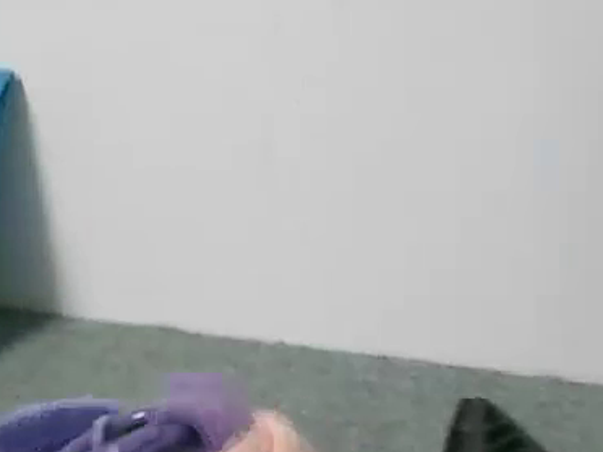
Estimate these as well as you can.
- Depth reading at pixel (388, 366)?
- Around 55.6 centimetres.
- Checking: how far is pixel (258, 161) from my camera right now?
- Around 55.8 centimetres.
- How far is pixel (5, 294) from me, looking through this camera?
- Around 68.6 centimetres.
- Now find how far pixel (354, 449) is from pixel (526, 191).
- Around 20.8 centimetres.
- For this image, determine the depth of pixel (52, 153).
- Around 61.9 centimetres.
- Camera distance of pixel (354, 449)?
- Around 46.3 centimetres.
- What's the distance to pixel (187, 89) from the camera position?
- Around 55.9 centimetres.
